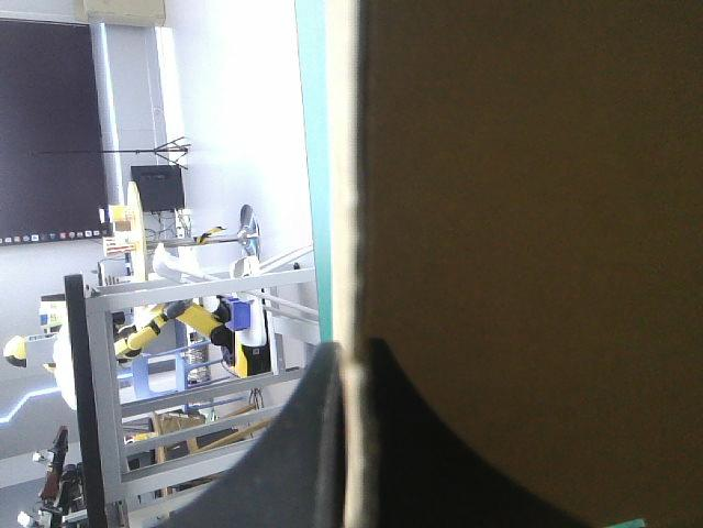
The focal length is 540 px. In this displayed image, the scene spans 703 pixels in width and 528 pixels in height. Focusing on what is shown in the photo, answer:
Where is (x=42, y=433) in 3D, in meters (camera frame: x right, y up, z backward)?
(-2.437, -1.577, -4.390)

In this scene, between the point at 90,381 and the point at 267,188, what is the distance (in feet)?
7.094

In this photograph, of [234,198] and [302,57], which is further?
[234,198]

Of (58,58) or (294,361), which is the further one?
(58,58)

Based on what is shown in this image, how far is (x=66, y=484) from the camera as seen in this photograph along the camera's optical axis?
222.3 cm

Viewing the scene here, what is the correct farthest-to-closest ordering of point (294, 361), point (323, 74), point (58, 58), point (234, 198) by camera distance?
point (58, 58) > point (234, 198) > point (294, 361) > point (323, 74)

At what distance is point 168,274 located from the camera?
2357 mm

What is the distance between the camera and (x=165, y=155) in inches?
213.93

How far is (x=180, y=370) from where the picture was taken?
4594mm

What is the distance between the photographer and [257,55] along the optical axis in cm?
354.5

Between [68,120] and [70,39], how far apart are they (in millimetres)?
763

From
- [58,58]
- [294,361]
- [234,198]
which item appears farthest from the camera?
[58,58]

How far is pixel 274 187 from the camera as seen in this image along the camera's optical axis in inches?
138.71

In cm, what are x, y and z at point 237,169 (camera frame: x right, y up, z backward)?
(-83.8, 51.4, -416.7)

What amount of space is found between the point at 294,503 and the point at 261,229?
12.365 feet

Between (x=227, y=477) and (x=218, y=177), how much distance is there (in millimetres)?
4724

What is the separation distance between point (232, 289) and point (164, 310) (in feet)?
5.864

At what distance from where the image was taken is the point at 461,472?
69 mm

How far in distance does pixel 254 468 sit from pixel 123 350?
3.718 m

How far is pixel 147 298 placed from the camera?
5.791 ft

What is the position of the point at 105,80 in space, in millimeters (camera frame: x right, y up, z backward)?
(-2286, 1481, -5200)

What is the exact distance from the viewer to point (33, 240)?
4857 mm

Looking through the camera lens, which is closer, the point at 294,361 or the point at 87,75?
the point at 294,361
